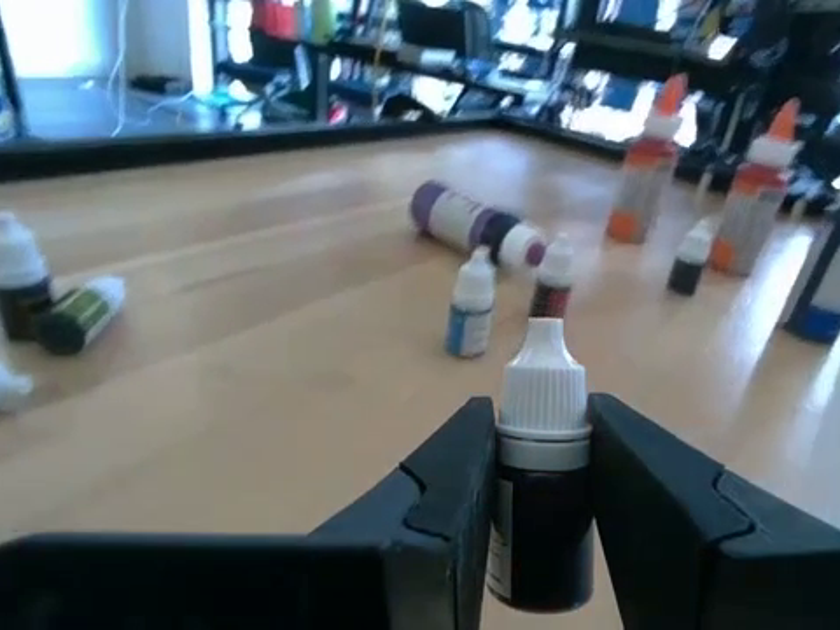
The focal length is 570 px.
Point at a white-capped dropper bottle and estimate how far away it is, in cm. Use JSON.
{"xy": [20, 280], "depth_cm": 20.9}
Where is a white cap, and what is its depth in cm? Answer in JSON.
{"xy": [545, 375], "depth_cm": 9.5}
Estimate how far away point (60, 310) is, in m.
0.21
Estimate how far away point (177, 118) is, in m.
4.08
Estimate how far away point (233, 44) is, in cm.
450.4
